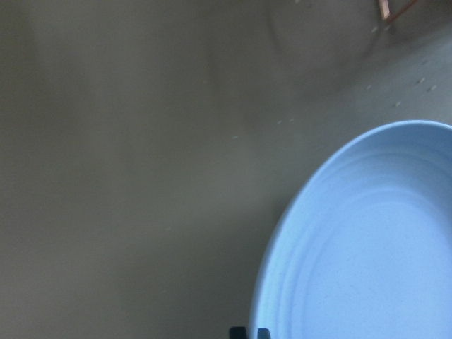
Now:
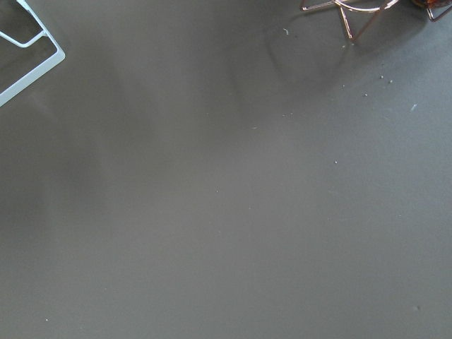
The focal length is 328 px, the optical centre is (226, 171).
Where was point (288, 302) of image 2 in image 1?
out of view
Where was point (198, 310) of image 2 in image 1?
out of view
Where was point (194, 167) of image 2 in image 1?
[155, 178]
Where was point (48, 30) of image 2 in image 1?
out of view
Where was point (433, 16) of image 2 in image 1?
out of view
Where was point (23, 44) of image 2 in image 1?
out of view
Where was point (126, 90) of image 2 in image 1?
[53, 47]
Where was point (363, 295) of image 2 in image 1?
out of view
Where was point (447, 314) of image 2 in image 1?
out of view
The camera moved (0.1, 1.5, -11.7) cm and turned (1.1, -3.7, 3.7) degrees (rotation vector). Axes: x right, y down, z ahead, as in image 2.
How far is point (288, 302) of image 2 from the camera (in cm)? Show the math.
Match in image 1: out of view, so can't triangulate
Depth ≈ 31.3 cm
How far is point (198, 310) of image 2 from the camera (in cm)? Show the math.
Match in image 1: out of view, so can't triangulate
Depth ≈ 31.2 cm
